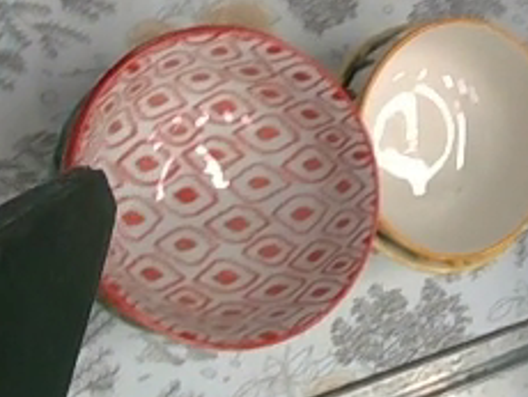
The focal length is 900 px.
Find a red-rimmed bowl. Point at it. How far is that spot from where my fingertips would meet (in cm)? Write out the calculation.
Where the fingertips would meet: at (374, 193), depth ≈ 14.9 cm
Red-rimmed bowl: at (233, 150), depth ≈ 37.6 cm
Ahead = object depth - fingertip depth = 37.6 - 14.9 = 22.7 cm
Right of the fingertips ≈ -6.5 cm
Down from the fingertips ≈ 1.0 cm
Distance = √(ahead² + right² + down²) = √(22.7² + (-6.5)² + 1.0²) = 23.6 cm
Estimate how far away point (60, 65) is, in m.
0.407
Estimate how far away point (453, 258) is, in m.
0.412
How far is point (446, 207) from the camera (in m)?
0.435
